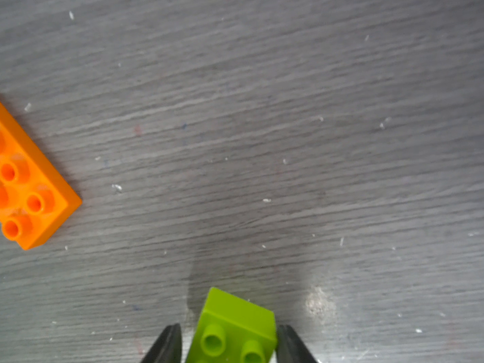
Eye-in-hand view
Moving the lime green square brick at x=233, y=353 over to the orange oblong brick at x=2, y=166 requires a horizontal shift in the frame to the left.
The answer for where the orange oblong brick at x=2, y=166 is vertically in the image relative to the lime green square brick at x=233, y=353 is up.
